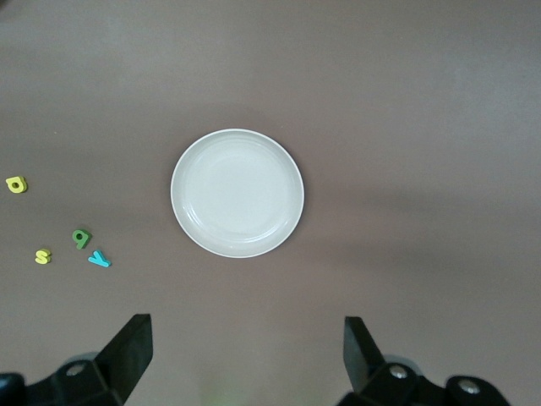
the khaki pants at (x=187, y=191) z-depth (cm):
not found
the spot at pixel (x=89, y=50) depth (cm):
46.2
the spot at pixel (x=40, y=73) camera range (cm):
47.3
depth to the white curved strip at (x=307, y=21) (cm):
not in the image
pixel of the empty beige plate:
(x=236, y=194)
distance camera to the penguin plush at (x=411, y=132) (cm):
not in view
